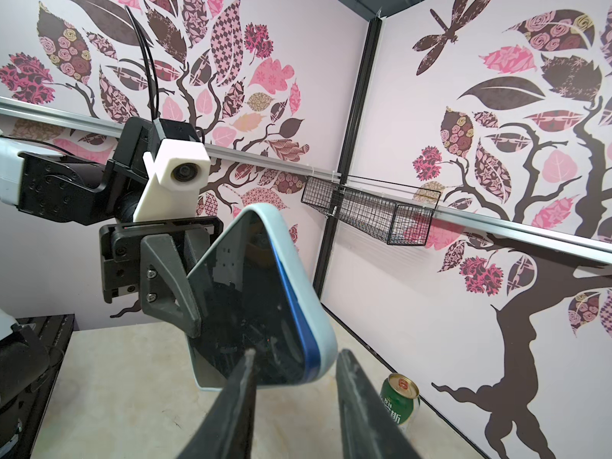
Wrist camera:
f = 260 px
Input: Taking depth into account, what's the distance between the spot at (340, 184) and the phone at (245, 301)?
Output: 84.2 cm
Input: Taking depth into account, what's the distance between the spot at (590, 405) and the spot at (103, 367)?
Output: 87.9 cm
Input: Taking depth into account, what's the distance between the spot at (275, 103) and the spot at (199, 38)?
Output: 24.4 cm
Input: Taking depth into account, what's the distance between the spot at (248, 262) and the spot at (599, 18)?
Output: 73.0 cm
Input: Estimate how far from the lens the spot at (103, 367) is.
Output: 50.0 cm
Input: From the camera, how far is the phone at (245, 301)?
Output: 12.5 cm
